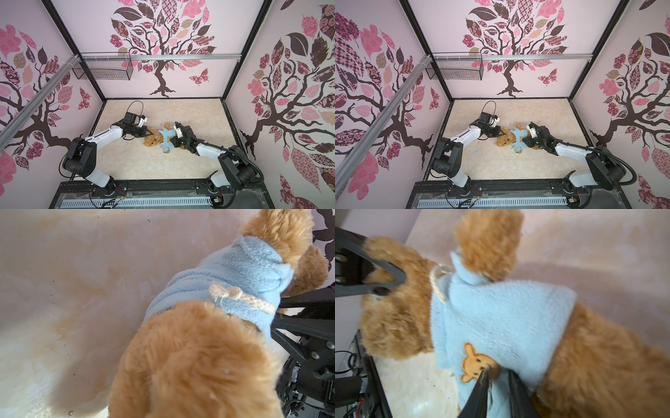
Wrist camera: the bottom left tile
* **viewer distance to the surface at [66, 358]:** 15.3 cm.
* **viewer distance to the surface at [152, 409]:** 7.3 cm.
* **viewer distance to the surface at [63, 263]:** 13.9 cm.
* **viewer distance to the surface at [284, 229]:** 11.6 cm.
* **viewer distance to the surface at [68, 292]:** 14.5 cm.
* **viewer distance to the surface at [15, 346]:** 13.2 cm.
